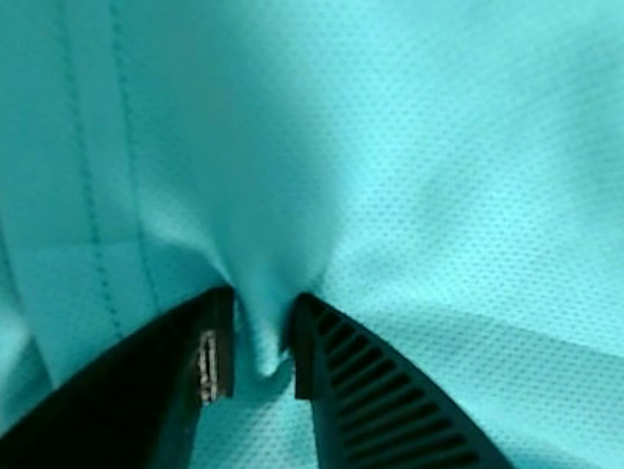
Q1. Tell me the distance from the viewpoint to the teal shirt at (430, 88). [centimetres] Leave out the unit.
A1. 12.5

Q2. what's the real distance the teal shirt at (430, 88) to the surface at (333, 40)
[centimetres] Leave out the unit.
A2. 2.0

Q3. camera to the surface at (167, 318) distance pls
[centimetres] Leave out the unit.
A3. 11.7

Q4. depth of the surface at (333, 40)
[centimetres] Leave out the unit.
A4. 11.7

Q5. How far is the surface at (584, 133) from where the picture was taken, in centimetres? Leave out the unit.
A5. 13.4

